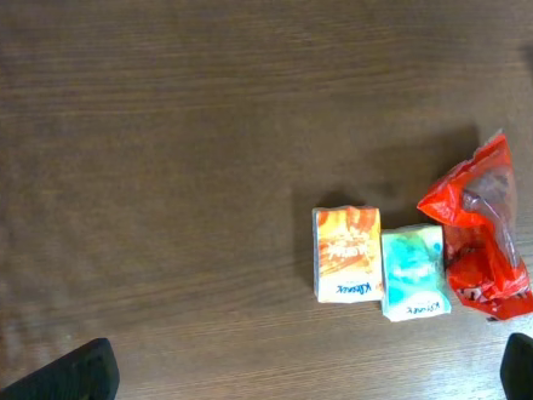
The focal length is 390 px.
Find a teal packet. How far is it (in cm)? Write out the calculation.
Location: (412, 244)
Edge pixels: (407, 226), (417, 317)
Apparent size = √((417 − 407)² + (317 − 226)²) = 92 px
Real size ≈ 7.4 cm
Depth = focal length × real size ÷ apparent size = 390 × 7.4 ÷ 92 = 31.4 cm
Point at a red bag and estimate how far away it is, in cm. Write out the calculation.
Location: (469, 201)
Edge pixels: (460, 164), (500, 319)
Apparent size = √((500 − 460)² + (319 − 164)²) = 160 px
Real size ≈ 12.8 cm
Depth = focal length × real size ÷ apparent size = 390 × 12.8 ÷ 160 = 31.2 cm
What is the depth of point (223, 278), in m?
0.333
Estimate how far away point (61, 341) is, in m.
0.321
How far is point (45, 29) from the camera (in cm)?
31.0
